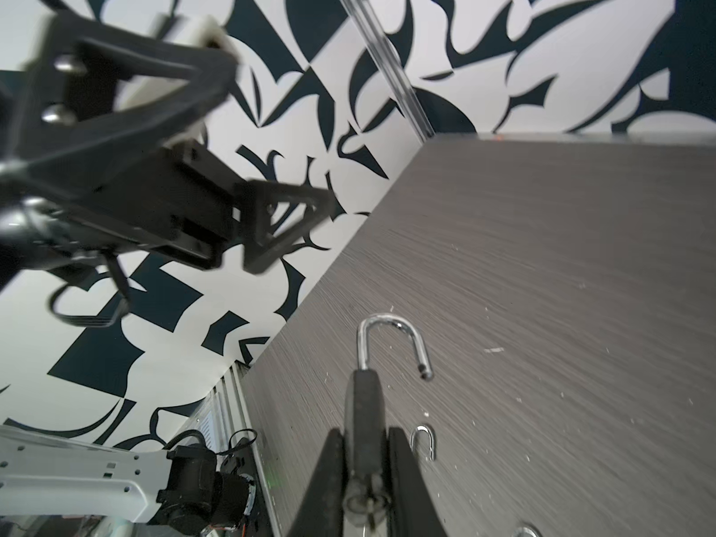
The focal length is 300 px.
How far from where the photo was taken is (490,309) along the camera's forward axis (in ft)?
1.343

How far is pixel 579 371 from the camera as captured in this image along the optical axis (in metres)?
0.310

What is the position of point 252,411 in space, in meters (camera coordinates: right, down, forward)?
(-0.214, 0.271, 0.613)

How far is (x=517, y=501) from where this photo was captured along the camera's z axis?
0.286m

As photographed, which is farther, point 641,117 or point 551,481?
point 641,117

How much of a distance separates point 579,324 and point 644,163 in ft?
0.762

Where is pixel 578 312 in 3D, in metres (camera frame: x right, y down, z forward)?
(0.255, 0.048, 0.340)

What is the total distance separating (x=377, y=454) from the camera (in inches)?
2.94

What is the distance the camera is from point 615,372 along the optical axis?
291mm

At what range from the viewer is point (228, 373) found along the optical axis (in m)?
0.744

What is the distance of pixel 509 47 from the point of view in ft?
1.594

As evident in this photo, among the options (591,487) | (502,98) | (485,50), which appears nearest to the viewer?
(591,487)

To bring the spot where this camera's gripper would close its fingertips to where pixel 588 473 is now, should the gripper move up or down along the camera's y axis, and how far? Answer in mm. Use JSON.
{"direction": "down", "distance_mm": 123}

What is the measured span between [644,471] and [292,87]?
29.20 inches

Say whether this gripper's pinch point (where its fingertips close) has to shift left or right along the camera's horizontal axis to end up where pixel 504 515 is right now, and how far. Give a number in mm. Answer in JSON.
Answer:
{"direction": "right", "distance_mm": 142}

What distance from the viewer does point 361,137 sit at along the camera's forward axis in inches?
28.99

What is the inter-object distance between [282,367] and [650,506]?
0.556 metres

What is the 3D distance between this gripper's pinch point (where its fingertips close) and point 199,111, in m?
0.119

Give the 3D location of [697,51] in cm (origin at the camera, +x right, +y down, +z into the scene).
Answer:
(38.7, -23.1, 33.7)

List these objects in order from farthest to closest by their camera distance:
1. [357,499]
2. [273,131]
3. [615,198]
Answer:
[273,131], [615,198], [357,499]

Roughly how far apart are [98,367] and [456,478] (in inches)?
27.35

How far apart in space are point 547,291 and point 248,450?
1.786 ft

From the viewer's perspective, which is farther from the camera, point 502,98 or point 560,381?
point 502,98

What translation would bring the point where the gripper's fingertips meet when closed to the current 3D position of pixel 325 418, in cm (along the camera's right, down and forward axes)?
(-5.4, 17.6, 39.3)

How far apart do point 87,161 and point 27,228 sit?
100 millimetres

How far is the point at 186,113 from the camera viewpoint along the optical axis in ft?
0.350

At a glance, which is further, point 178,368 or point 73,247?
point 178,368
